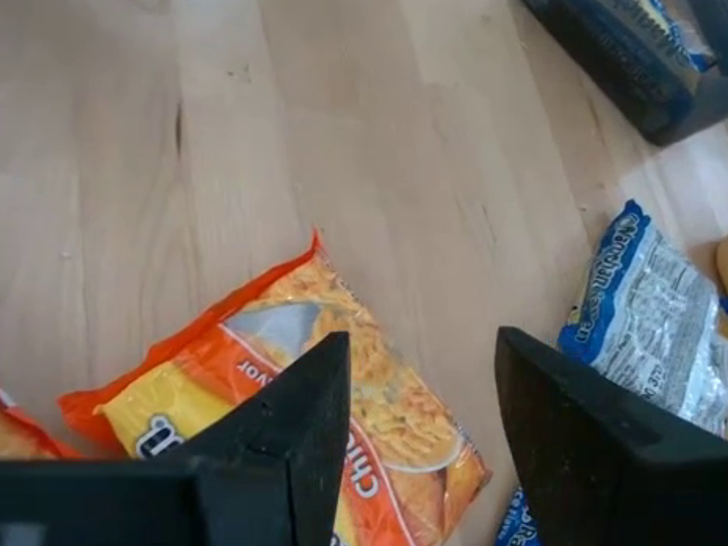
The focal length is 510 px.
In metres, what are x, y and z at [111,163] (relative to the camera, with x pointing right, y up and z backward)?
(-0.109, 0.048, -0.222)

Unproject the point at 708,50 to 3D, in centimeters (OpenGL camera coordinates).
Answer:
(24.9, 16.0, -36.0)

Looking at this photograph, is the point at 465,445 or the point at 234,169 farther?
the point at 234,169

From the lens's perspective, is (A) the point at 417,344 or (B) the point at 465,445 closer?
(B) the point at 465,445

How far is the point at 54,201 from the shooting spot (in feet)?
0.684

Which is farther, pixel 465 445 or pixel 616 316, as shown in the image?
pixel 616 316

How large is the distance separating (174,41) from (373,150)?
0.113m

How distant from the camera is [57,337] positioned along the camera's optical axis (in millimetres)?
193

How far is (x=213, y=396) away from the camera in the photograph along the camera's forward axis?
0.584 feet

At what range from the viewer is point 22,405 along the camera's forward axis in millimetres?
182

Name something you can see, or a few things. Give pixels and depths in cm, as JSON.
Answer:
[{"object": "orange packet", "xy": [210, 368], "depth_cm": 18.1}]

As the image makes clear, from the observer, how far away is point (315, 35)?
289mm

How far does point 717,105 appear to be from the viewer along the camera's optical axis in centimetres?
34.0

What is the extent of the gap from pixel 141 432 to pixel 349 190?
15.2 cm

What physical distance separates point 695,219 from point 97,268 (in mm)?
396

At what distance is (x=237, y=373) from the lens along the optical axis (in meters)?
0.183

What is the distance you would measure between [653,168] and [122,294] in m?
0.366

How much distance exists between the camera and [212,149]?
243mm
